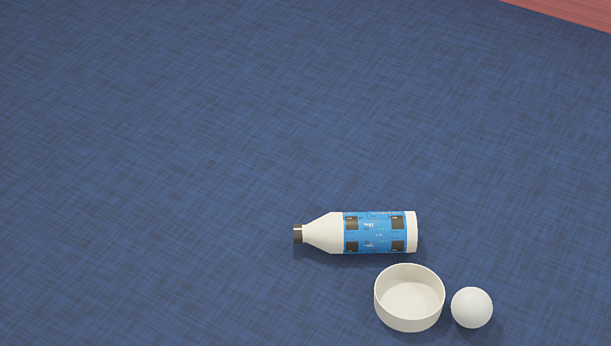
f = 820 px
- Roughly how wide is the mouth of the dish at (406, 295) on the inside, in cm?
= 9.6
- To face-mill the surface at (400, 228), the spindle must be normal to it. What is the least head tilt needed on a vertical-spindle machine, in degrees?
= 31
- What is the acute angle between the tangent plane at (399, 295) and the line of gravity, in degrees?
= 90
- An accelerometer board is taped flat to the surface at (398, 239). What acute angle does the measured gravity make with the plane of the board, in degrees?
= 27
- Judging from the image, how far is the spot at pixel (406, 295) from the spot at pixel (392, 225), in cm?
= 10.2
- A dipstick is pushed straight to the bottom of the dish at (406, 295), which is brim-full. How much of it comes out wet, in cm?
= 3.0
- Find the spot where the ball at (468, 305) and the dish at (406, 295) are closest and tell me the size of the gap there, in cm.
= 1.0
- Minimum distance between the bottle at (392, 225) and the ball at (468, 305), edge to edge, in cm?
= 9.6
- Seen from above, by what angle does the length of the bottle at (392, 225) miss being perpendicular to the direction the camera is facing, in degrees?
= 2
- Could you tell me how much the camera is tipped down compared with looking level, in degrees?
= 45
